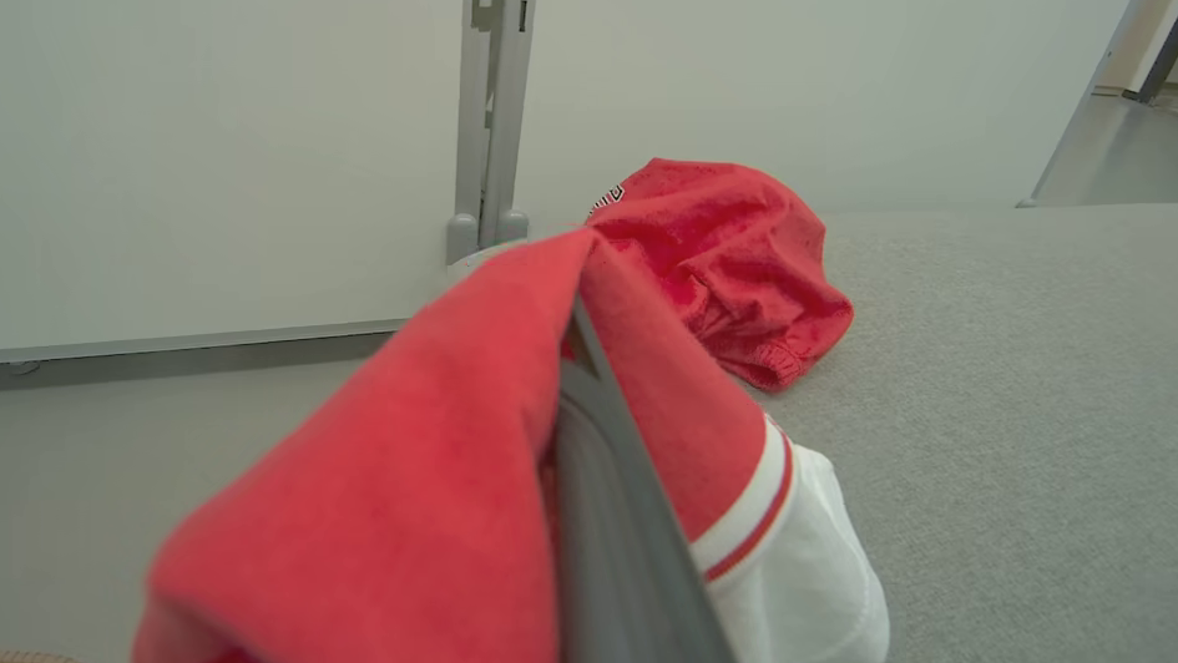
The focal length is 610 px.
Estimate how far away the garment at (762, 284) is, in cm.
36.3
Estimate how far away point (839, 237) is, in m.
0.524
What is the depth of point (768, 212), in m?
0.358
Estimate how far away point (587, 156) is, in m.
0.809
